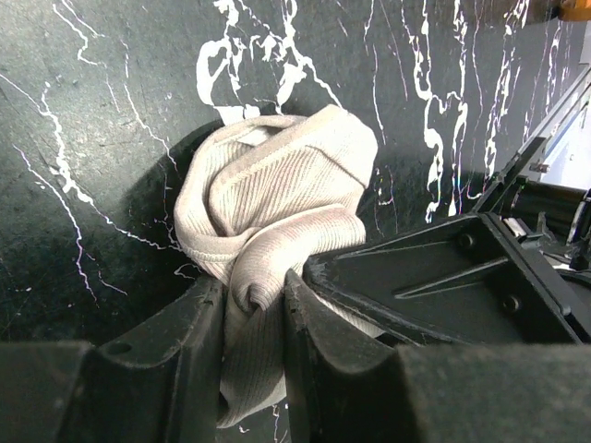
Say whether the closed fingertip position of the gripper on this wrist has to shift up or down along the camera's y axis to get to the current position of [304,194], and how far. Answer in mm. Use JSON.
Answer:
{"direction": "up", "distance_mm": 29}

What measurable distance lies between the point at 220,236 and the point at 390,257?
0.231ft

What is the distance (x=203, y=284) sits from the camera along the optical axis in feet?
0.381

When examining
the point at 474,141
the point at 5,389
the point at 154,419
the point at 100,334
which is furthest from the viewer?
the point at 474,141

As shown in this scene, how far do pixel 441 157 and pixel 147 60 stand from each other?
231mm

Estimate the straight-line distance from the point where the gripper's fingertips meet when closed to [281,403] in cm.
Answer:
10.9

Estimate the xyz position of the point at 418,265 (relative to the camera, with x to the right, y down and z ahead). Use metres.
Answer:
(0.050, 0.018, 0.167)

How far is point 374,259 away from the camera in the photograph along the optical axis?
0.531 feet

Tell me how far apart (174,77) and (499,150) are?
347mm

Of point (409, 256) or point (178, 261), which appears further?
point (409, 256)

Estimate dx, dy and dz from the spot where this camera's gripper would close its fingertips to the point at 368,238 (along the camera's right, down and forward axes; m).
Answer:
(0.060, -0.009, 0.095)

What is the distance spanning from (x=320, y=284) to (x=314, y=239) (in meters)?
0.017

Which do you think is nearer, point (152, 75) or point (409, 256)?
point (152, 75)

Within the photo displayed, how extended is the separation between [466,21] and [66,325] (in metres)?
0.282

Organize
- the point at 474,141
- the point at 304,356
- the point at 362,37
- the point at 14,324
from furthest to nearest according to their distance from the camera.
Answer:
the point at 474,141
the point at 362,37
the point at 14,324
the point at 304,356

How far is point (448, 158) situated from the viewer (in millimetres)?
303

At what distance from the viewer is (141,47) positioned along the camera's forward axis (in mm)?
112

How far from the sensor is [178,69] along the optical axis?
12.3 cm

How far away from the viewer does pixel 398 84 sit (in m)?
0.223

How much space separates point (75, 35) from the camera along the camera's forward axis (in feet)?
0.322

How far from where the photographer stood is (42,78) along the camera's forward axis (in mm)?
95

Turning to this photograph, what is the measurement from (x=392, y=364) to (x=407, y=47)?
217 millimetres

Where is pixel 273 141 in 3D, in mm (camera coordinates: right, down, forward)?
(-8, -28, 140)

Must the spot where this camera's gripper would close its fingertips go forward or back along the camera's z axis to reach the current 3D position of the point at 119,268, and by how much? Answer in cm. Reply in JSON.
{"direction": "back", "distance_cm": 2.4}

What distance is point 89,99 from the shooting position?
10.5 cm

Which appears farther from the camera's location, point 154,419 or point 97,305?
point 97,305

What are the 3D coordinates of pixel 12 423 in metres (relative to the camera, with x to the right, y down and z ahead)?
(-0.021, 0.015, 0.028)
